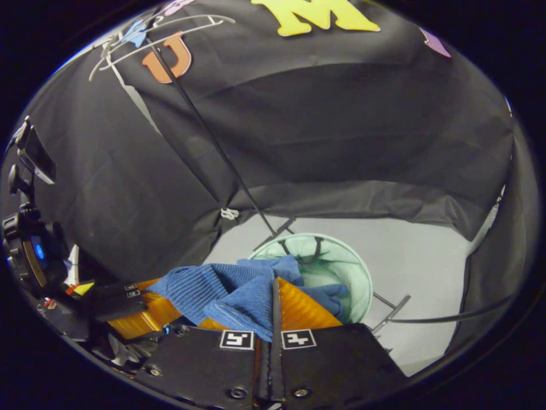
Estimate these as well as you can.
Which of pixel <355, 156> and pixel <143, 238> is at the greater distance from the camera?
(A) pixel <355, 156>
(B) pixel <143, 238>
(B)

Let me check the distance from pixel <143, 238> to pixel <355, 156>.
(A) 336 cm
(B) 208 cm
(C) 79 cm
(D) 129 cm
(D)

Relative to the camera, is pixel <148, 263> nearer than pixel <222, 269>?
(A) Yes
(B) No
(B)

